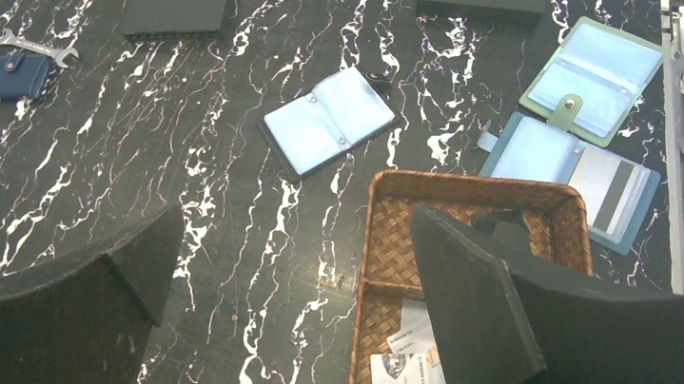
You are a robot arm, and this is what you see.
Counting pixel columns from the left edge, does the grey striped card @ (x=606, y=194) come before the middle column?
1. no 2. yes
1. no
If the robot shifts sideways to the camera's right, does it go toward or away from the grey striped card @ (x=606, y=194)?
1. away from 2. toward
2. toward
